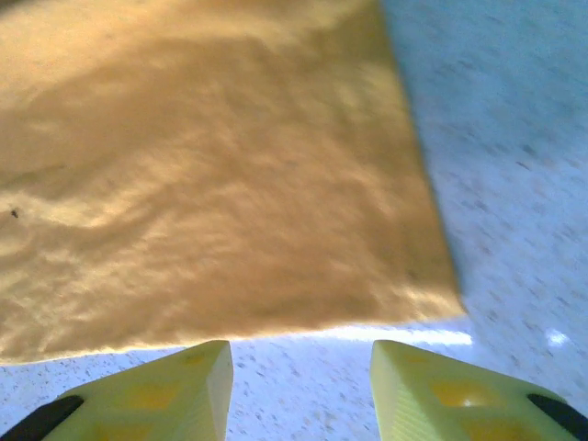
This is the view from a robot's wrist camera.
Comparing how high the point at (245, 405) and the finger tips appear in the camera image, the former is lower.
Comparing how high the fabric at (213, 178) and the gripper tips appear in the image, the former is higher.
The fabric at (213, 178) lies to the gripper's left.
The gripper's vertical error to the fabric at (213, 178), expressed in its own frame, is 1.7 cm up.
